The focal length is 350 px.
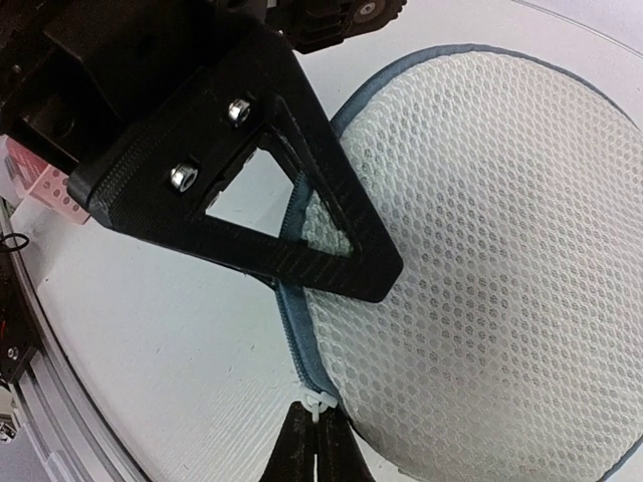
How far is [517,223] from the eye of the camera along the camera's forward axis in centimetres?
10.0

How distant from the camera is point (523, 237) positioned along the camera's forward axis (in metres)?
0.100

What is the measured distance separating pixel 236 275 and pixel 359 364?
0.184 m

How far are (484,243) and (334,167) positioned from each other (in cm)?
5.3

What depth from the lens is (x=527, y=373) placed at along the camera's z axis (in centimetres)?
8.9

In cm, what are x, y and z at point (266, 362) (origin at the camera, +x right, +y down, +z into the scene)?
(-3.3, 8.2, 22.4)

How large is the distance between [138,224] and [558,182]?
0.131m

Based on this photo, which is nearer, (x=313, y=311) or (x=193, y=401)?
(x=313, y=311)

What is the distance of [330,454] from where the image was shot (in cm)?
6.6

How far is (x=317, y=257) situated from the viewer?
0.091 m

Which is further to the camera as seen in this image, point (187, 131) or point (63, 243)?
point (63, 243)

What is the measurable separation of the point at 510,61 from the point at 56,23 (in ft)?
0.458

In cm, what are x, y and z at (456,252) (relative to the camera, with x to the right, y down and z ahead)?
(4.3, 0.3, 9.9)

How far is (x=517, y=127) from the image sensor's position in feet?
0.344

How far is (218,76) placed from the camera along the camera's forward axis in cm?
7.5

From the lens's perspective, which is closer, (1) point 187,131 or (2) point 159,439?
(1) point 187,131

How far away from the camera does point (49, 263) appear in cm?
31.5

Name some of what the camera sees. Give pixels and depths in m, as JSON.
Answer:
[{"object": "laundry bag", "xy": [482, 251], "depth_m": 0.098}]
